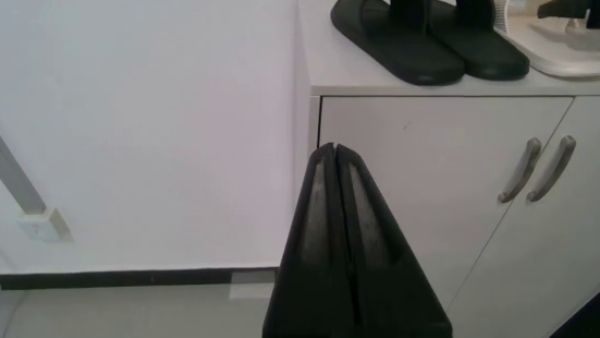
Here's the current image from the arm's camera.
range the surface at x=194, y=310 to the surface at x=266, y=253 ... 255 mm.
which farther the surface at x=371, y=147 vs the surface at x=266, y=253 ... The surface at x=266, y=253.
foreground pick, the surface at x=526, y=179 vs the surface at x=229, y=147 ... The surface at x=526, y=179.
the surface at x=194, y=310 depth (from camera) ... 976 mm.
the surface at x=295, y=32 camera range ... 590 mm.
depth to the surface at x=393, y=24 ... 405 mm.
